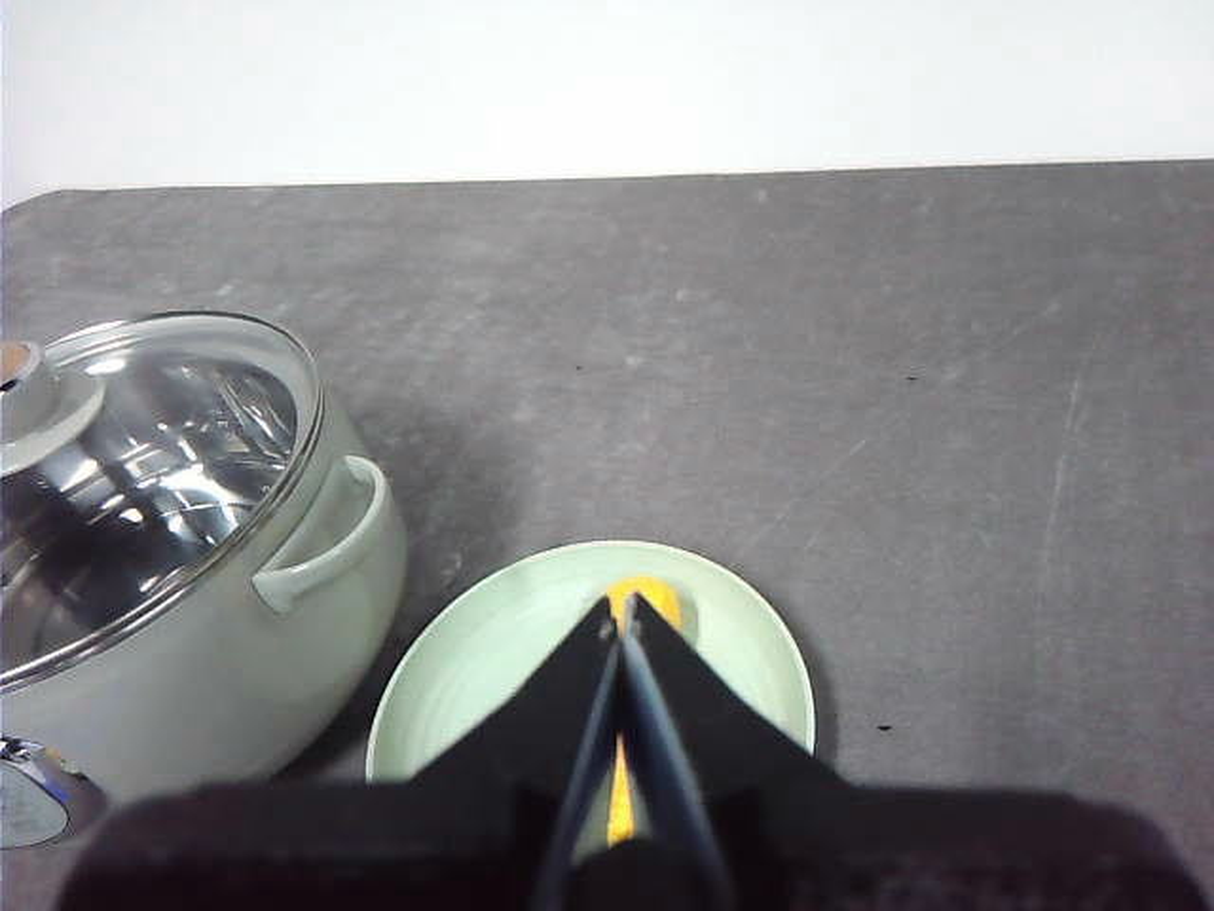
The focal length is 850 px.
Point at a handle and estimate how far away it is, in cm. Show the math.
Location: (279, 587)
Endpoints: (276, 612), (379, 469)
Apparent size = sqrt((379 - 276)^2 + (612 - 469)^2) = 176 px
Actual size ≈ 7.1 cm
Depth = focal length * actual size / apparent size = 850 * 7.1 / 176 = 34.3 cm
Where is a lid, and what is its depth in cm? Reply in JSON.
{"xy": [158, 431], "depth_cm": 47.5}
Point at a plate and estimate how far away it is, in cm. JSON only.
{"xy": [496, 634], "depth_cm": 43.7}
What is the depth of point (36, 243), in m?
0.904
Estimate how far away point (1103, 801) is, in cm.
34.1
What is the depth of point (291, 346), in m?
0.427
